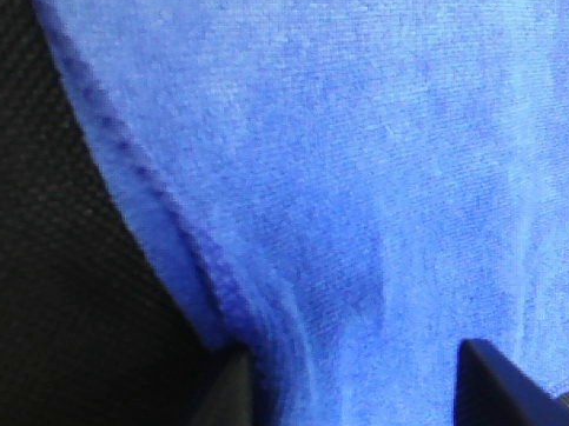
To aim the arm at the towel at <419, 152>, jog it two centimetres right and four centimetres up.
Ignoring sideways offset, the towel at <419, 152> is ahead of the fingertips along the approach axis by four centimetres.
